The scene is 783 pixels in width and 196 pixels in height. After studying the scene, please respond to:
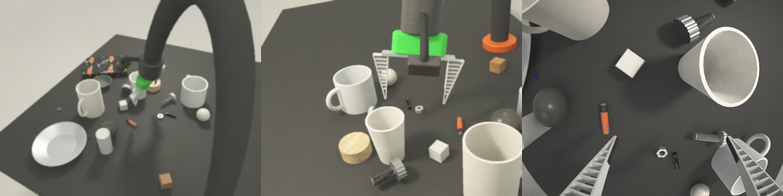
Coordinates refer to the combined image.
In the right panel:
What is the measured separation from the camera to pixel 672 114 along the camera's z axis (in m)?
0.186

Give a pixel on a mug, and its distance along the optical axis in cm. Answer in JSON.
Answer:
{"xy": [729, 167], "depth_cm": 15.9}

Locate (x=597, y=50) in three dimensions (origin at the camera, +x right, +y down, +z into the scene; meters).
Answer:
(-0.079, -0.067, 0.159)

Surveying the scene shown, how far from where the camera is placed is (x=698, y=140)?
0.200 metres

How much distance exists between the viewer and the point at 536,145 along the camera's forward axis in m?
0.179

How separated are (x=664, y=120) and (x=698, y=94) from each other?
0.214 ft

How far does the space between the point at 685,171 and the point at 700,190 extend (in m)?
0.056

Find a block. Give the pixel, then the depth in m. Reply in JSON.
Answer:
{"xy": [630, 63], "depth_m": 0.142}

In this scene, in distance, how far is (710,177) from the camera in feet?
0.736

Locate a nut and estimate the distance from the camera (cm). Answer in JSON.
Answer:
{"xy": [662, 153], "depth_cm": 19.4}

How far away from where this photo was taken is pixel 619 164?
0.647 ft

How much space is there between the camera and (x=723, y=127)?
0.199 m

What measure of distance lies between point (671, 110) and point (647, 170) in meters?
0.122

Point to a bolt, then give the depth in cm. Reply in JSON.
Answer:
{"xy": [713, 138], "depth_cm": 18.0}

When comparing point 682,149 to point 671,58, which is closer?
point 671,58

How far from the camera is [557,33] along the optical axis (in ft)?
0.479

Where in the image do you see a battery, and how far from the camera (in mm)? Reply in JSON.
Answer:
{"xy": [604, 118], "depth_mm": 168}

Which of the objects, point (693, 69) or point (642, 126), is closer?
point (693, 69)

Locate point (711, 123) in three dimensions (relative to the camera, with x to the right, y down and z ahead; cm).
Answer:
(9.9, 4.3, 19.5)

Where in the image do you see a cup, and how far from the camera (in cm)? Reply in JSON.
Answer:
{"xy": [722, 67], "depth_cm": 13.8}

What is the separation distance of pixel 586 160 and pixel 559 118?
10.5 cm

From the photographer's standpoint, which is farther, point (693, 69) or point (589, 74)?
point (589, 74)

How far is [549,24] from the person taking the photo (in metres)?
0.078
